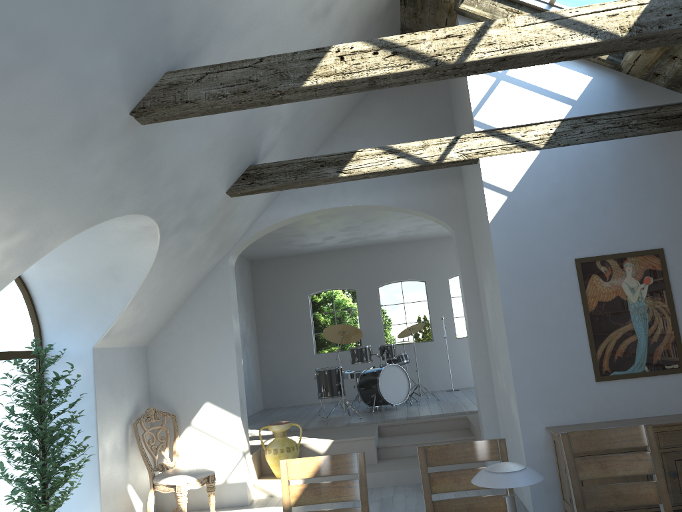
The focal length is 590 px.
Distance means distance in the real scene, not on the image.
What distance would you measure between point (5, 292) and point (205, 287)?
2073mm

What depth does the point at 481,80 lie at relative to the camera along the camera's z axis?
5.40m

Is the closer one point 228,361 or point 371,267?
point 228,361

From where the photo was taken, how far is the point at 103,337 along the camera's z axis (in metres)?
5.57

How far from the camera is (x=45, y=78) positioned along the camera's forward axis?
113 inches

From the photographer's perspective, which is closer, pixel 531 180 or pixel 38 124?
pixel 38 124

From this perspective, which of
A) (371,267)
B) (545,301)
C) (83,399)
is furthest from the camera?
(371,267)

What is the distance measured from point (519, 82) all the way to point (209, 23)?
9.84 feet

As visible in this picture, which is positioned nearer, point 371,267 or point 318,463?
point 318,463

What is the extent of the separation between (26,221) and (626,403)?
4674 millimetres

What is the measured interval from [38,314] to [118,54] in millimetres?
3347

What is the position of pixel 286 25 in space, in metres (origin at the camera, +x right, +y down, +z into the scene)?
(-0.40, -1.69, 4.33)

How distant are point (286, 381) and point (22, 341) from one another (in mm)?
6737

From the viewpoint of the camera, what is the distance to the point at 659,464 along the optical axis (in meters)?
2.97

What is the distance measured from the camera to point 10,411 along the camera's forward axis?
4.71 m

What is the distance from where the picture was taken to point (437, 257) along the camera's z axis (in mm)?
11641

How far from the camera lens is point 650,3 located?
131 inches

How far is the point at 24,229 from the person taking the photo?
3.53 metres

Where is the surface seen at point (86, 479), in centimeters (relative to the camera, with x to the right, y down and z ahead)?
(-232, 203, 538)

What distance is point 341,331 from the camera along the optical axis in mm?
9138

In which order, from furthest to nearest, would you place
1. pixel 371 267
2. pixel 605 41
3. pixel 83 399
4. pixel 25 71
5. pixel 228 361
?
pixel 371 267
pixel 228 361
pixel 83 399
pixel 605 41
pixel 25 71

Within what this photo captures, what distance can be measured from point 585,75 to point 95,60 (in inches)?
165

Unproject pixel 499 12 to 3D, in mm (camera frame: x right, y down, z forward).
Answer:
(1436, -2209, 5360)
